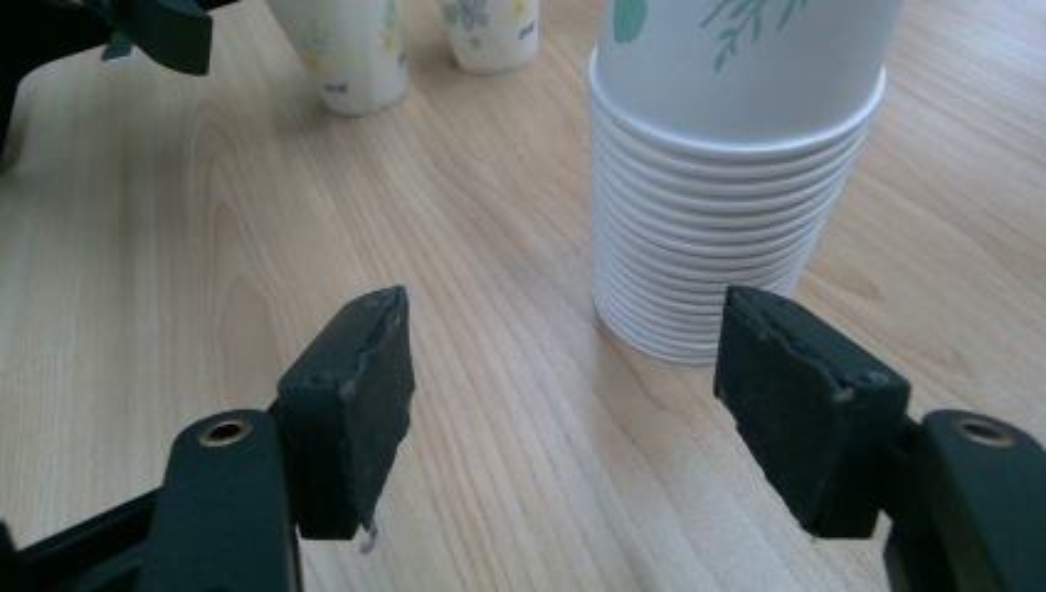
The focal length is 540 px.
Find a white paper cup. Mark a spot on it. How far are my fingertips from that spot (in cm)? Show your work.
Where the fingertips would meet: at (564, 327), depth ≈ 11.2 cm
White paper cup: at (492, 25), depth ≈ 29.8 cm
Forward = object depth - fingertip depth = 29.8 - 11.2 = 18.6 cm
Right of the fingertips ≈ -2.5 cm
Down from the fingertips ≈ -15.7 cm
Total distance = √(forward² + right² + down²) = √(18.6² + (-2.5)² + (-15.7)²) = 24.5 cm
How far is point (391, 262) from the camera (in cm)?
23.9
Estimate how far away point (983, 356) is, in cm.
18.0
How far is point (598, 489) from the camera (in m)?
0.169
